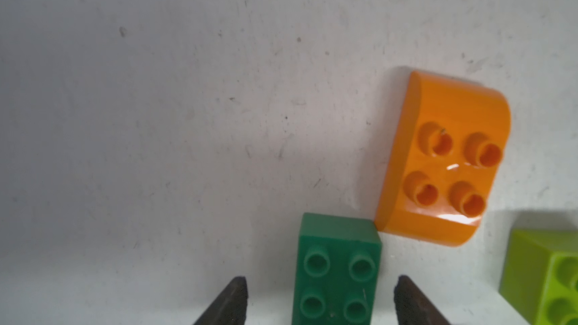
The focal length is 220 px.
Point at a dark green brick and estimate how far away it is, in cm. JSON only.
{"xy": [340, 244], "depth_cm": 8.3}
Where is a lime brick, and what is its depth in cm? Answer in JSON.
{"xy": [557, 269], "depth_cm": 8.5}
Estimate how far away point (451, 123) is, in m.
0.076
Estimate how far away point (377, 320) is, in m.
0.110
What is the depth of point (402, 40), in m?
0.088
